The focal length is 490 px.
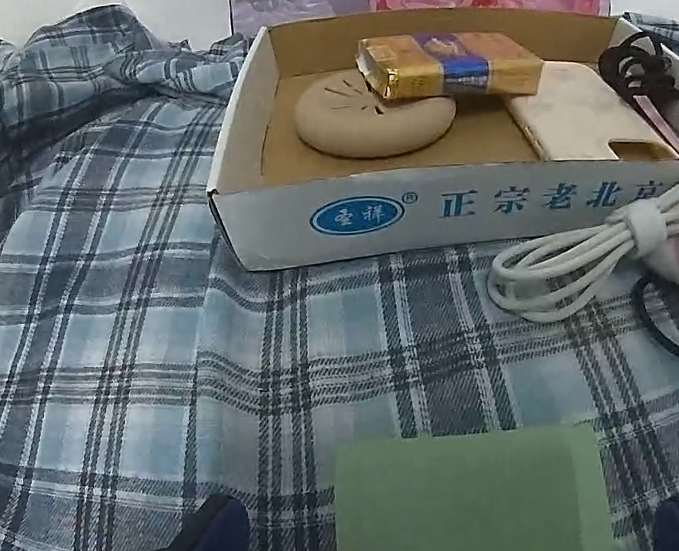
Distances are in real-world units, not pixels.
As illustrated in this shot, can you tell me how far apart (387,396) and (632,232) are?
94mm

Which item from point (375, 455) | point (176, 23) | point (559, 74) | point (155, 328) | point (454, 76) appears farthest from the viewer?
point (176, 23)

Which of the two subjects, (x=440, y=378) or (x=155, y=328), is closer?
(x=440, y=378)

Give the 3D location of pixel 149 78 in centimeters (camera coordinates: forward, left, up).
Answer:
(30.5, 13.8, 13.9)

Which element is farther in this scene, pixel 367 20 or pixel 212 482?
pixel 367 20

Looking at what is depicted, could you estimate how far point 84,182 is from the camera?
0.787 ft

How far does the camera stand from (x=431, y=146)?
0.225m

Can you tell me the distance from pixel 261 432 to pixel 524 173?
115 mm

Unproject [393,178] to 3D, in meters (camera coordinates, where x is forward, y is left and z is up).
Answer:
(0.151, -0.016, 0.030)

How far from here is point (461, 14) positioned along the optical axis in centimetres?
27.1

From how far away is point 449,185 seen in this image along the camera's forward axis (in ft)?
0.503

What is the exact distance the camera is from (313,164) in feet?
0.742

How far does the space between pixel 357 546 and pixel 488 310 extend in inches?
3.45

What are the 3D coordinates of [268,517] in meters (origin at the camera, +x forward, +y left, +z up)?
(0.118, 0.021, -0.062)

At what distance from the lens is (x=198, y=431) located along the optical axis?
0.434 feet

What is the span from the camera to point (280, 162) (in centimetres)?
23.1

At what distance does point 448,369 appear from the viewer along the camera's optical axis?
14.2 centimetres

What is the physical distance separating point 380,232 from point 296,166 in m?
0.078

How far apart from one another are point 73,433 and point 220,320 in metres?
0.069

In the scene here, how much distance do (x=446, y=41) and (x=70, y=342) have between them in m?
0.229

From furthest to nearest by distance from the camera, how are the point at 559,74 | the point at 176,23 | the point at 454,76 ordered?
the point at 176,23
the point at 559,74
the point at 454,76

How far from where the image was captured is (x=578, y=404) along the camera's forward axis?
0.412 feet

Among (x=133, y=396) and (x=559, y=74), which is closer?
(x=133, y=396)
